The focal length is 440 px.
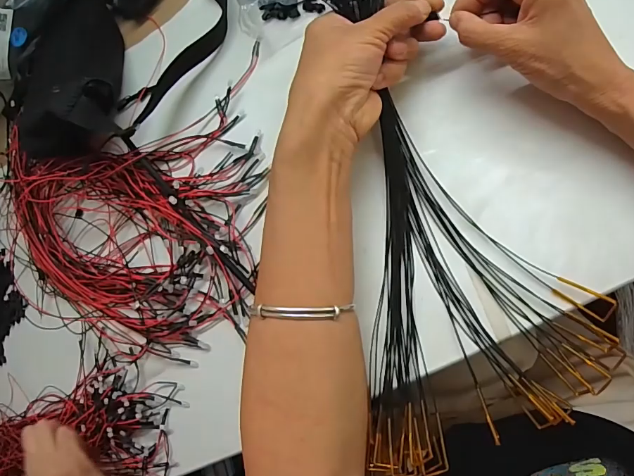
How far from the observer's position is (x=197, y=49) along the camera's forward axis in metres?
0.35

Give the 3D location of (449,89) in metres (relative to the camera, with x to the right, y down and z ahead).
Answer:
(0.086, -0.107, 0.284)

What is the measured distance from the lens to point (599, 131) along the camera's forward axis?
0.794 feet

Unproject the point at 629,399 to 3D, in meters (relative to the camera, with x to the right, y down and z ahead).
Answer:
(0.344, 0.176, 0.366)

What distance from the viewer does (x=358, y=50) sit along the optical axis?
236mm

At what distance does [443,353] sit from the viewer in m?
0.27

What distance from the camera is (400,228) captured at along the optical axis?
0.28 m

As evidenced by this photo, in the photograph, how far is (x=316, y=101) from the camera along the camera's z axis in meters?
0.23

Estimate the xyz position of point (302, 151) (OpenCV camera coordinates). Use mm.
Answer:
(-10, -47, 239)

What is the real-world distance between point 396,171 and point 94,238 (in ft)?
0.99

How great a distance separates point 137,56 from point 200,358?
31.8 cm

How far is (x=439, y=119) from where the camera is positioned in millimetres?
285

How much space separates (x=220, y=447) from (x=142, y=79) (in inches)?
13.67

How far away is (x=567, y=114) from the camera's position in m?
0.25

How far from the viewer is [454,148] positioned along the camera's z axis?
10.94 inches
